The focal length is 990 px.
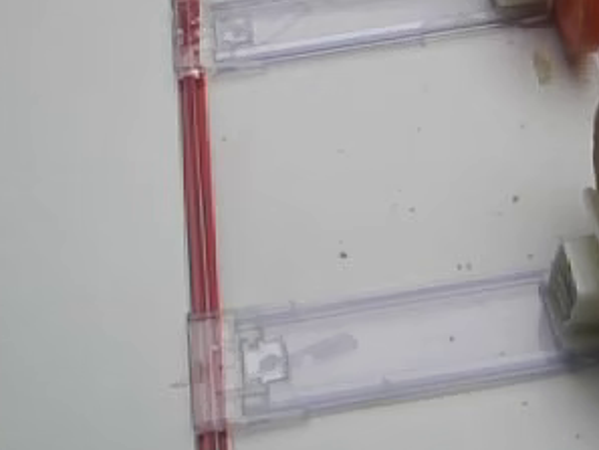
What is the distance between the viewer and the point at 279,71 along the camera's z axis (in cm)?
39.3

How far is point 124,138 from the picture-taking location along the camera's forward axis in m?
0.387

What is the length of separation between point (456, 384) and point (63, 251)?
0.486 ft

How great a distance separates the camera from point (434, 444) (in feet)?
1.069

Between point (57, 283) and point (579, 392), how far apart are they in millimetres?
183

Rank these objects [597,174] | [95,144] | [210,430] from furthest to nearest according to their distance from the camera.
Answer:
[95,144], [210,430], [597,174]

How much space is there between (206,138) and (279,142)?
29 millimetres

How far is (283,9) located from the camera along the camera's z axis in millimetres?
407

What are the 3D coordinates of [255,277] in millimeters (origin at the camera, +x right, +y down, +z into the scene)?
(-16, 18, 356)

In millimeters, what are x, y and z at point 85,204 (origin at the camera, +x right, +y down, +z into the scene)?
(-80, -8, 376)

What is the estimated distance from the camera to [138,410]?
34.1 cm

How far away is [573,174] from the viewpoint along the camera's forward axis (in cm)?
36.0

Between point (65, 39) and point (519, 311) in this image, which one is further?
point (65, 39)

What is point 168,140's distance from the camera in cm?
38.4

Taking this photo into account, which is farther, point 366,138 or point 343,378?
point 366,138

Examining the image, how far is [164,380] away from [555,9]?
198 mm

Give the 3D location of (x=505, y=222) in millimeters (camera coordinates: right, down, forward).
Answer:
(73, -1, 355)

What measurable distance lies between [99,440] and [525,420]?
0.137m

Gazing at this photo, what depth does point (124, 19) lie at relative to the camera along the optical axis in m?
0.412

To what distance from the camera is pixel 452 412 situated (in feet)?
1.081

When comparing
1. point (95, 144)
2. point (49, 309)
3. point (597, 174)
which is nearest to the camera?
point (597, 174)

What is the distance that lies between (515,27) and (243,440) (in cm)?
19.0

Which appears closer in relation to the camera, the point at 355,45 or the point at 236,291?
the point at 236,291
